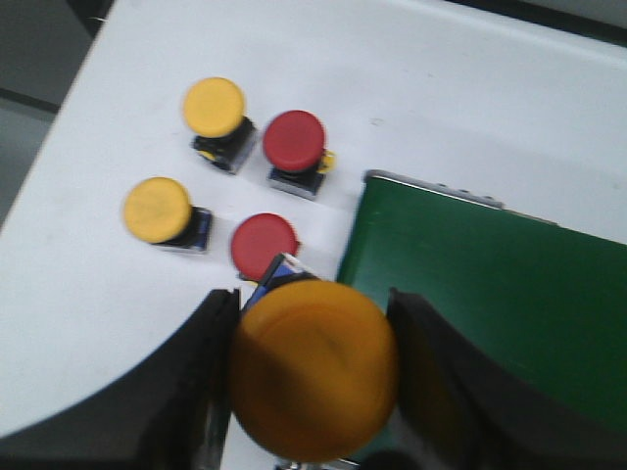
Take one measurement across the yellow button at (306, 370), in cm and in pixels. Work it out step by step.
Physical span ≈ 3.6 cm
Endpoints: (229, 370), (397, 370)
Apparent span = 397 − 229 = 168 px
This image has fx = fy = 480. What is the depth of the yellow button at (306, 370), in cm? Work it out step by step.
Distance from the camera = focal length × physical span ÷ apparent span = 480 × 3.6 ÷ 168 = 10.3 cm
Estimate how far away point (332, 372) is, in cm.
10.0
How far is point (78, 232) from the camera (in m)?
0.344
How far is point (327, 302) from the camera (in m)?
0.104
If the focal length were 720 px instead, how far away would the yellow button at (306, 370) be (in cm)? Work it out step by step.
Distance from the camera = focal length × physical span ÷ apparent span = 720 × 3.6 ÷ 168 = 15.4 cm
